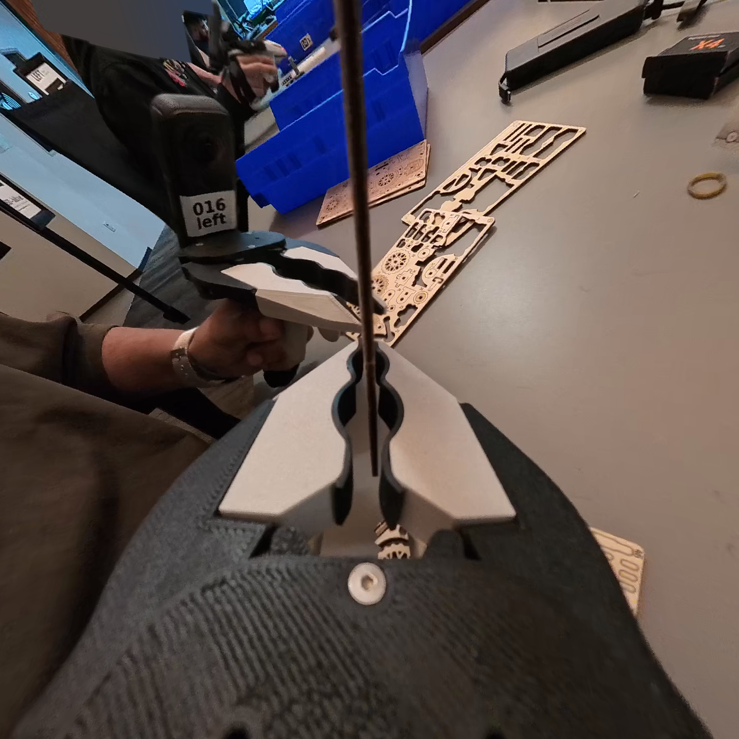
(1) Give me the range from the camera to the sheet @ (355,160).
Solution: approx. 6.2 cm
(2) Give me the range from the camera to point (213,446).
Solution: approx. 7.9 cm
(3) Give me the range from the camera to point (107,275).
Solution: approx. 83.9 cm
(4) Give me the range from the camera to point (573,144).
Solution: approx. 29.1 cm
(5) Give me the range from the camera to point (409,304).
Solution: approx. 28.7 cm
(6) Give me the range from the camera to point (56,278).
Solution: approx. 303.9 cm
